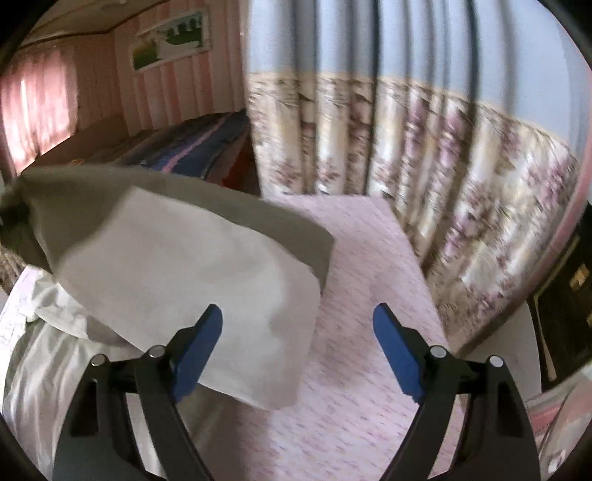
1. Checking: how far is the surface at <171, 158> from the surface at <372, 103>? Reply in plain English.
~141.1 centimeters
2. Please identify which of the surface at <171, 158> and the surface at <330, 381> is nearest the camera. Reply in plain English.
The surface at <330, 381>, by the look of it.
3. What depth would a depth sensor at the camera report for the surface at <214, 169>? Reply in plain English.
About 127.7 centimeters.
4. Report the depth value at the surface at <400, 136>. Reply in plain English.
The camera is 35.6 centimeters from the surface at <400, 136>.
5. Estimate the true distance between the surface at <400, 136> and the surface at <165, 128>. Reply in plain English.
Around 312.1 centimeters.
